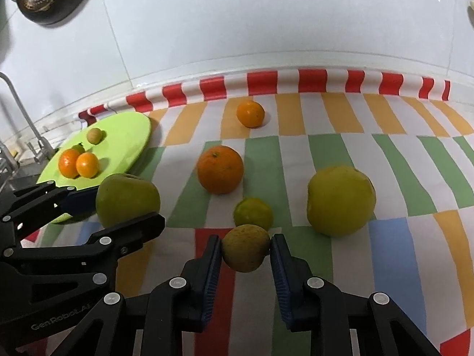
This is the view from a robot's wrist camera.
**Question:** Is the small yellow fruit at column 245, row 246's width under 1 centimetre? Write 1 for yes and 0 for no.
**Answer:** 0

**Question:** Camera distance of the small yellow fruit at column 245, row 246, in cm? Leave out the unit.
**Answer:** 11.0

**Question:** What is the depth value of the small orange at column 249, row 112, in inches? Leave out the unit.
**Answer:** 9.7

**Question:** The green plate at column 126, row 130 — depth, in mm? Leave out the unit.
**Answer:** 295

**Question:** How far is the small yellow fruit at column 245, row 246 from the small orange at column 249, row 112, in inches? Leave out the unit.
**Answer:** 7.0

